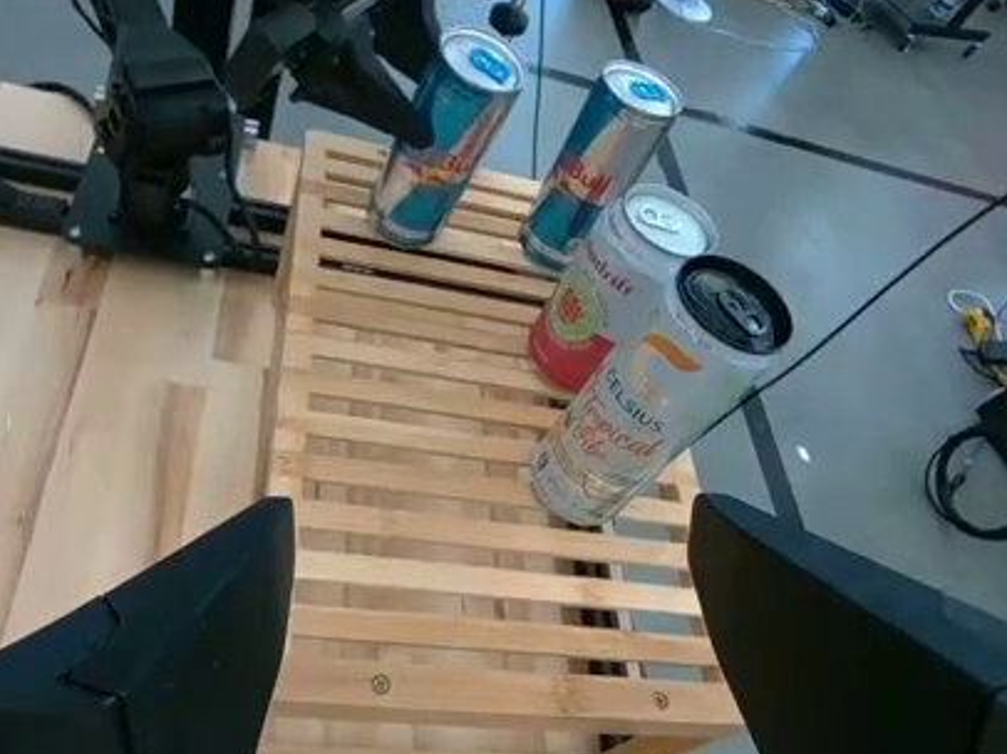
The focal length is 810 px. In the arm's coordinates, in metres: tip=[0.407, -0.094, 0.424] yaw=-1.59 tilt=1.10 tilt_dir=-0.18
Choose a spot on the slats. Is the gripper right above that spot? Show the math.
Slats: at (457, 579)
Spot straight below the gripper: below the image
Error right in the image ≈ 0.086 m
Error up in the image ≈ 0.132 m
Image right, in the arm's axes = (cos(yaw), sin(yaw)) = (cos(-1.59), sin(-1.59)) = (-0.019, -1.000)
Image up, in the arm's axes = (-sin(yaw), cos(yaw)) = (1.000, -0.019)
Move = error right × image right + error up × image up = 0.086 × (-0.019, -1.000) + 0.132 × (1.000, -0.019) = (0.130, -0.089) m
Target = tip + move = (0.407, -0.094) + (0.130, -0.089) = (0.537, -0.183) m
Distance to move = √(0.130² + (-0.089)²) = 0.158 m
Lined up (within 0.02 m)? 0.158 ≥ 0.02, so no
